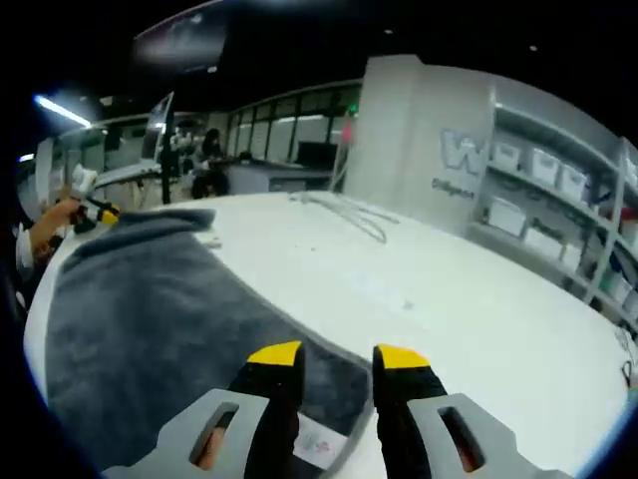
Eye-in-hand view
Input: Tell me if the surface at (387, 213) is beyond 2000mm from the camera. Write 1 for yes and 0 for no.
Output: 0
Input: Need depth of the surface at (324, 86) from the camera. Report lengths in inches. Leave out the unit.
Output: 128.5
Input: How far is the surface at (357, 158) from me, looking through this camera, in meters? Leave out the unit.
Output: 2.624
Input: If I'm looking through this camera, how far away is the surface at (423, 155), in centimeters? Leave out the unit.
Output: 222.4
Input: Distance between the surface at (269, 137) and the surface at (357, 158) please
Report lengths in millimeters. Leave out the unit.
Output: 3153
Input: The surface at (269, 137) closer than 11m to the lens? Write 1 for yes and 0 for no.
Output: 1
